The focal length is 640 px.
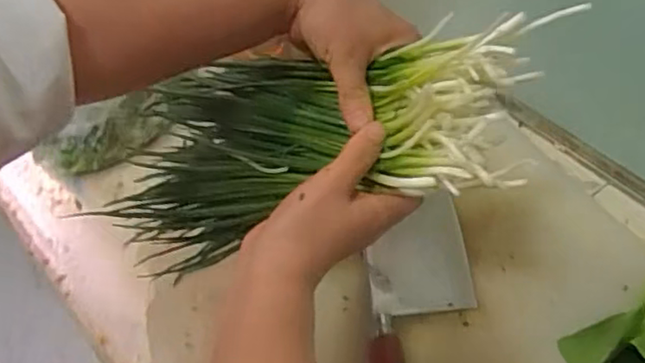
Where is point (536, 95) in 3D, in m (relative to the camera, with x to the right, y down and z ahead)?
(0.278, -0.111, 0.810)

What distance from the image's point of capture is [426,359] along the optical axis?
556mm

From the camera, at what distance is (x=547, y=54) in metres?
0.795

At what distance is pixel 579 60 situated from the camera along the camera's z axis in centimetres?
77.0

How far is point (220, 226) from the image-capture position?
50.1 centimetres

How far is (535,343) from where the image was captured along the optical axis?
55.1 centimetres

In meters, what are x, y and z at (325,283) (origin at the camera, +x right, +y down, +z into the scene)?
(0.004, 0.101, 0.623)

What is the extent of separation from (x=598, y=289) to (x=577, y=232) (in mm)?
69

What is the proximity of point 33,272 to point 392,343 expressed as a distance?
0.388 meters

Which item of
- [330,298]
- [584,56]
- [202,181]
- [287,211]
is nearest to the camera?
[287,211]

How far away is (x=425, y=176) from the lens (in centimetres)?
38.1

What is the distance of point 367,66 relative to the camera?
43.7 centimetres

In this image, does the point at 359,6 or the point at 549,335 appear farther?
the point at 549,335

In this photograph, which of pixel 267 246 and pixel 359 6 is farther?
pixel 359 6

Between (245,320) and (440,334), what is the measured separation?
0.249 meters

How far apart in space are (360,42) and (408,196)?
4.24 inches

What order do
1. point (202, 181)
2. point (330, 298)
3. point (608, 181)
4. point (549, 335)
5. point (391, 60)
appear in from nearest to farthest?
1. point (391, 60)
2. point (202, 181)
3. point (549, 335)
4. point (330, 298)
5. point (608, 181)

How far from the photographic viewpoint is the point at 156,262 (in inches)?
26.93

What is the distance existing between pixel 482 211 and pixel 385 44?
272mm

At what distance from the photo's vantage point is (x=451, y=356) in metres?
0.555

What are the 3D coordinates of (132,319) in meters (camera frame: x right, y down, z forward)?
(-0.194, 0.143, 0.669)

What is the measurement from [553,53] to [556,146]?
0.473 ft

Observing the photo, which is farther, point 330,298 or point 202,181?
point 330,298
